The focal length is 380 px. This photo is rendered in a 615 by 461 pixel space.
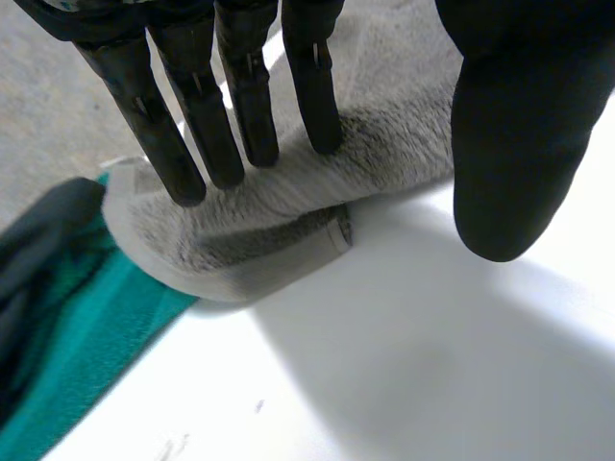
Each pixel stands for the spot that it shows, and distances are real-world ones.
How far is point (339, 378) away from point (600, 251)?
0.12 m

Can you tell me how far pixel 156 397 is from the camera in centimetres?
19.2

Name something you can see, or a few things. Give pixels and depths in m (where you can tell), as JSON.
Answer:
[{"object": "teal cloth", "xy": [86, 335], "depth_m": 0.226}, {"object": "towel", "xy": [260, 240]}]

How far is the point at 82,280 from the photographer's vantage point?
264mm

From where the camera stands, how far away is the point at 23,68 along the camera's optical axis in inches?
20.99

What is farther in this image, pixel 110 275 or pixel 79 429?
pixel 110 275

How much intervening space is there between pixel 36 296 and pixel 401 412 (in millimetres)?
238

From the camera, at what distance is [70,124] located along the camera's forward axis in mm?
580

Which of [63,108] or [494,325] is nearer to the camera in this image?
[494,325]

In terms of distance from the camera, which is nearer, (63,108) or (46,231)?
(46,231)

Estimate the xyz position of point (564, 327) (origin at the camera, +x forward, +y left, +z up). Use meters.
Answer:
(0.139, -0.095, -0.035)

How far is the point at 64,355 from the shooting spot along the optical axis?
0.23 m

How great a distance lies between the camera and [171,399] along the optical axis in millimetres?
187

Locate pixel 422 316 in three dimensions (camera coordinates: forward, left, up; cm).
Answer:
(16.0, -4.8, -3.5)

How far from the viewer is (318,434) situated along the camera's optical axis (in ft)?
0.49

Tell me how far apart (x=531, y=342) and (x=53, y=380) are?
25.3cm

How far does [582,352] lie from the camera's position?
133 mm

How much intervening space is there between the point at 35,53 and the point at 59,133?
0.11 metres
